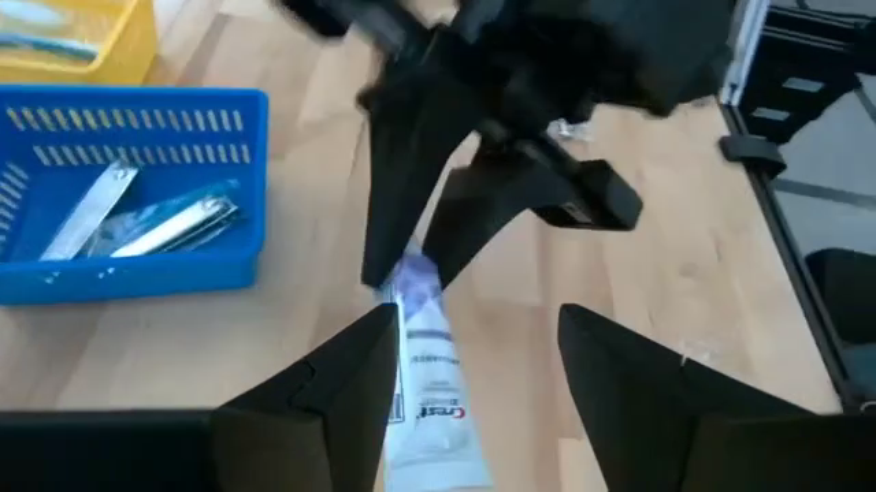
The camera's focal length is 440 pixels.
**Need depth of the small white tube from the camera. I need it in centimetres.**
The camera is 12.4 centimetres from the small white tube.

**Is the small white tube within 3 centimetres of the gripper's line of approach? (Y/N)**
N

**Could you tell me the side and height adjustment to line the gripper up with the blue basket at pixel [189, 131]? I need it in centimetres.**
16.3 centimetres to the left and 3.2 centimetres up in the gripper frame.

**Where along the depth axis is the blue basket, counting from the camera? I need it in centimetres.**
It's roughly 26.5 centimetres from the lens.

